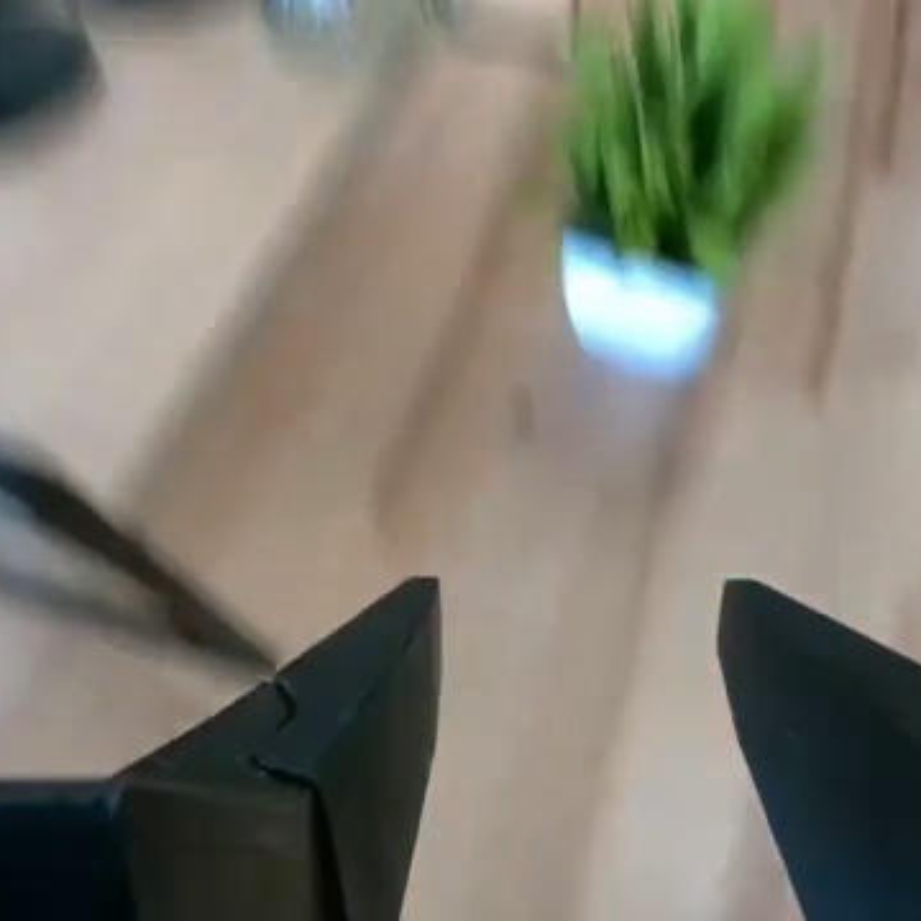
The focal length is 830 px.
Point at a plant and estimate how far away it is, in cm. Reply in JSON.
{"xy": [697, 101], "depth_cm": 27.6}
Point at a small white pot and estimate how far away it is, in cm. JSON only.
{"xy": [645, 310], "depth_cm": 33.4}
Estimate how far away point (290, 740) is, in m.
0.064
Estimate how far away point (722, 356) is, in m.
0.378
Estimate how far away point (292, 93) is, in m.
0.256
